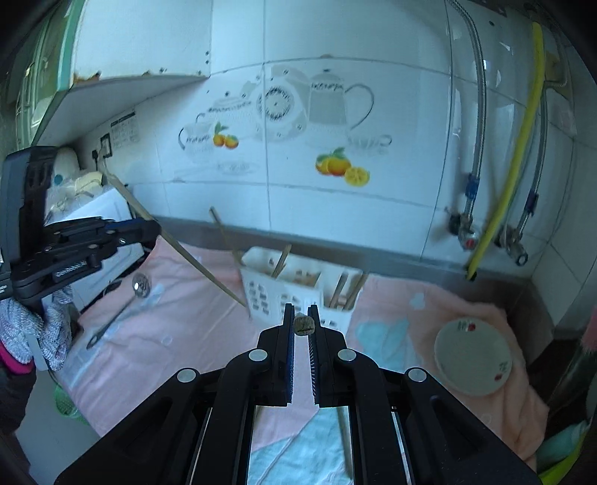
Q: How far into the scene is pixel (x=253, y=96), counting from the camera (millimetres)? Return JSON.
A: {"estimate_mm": 350}
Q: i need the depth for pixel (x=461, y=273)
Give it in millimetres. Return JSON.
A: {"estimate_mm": 380}
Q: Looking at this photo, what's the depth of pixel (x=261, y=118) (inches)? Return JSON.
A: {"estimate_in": 14.6}
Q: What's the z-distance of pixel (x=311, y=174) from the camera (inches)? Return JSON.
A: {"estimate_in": 16.0}
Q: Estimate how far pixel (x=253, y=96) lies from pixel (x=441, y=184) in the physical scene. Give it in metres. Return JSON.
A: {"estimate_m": 0.376}
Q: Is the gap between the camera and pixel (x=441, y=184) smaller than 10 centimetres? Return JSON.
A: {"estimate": false}
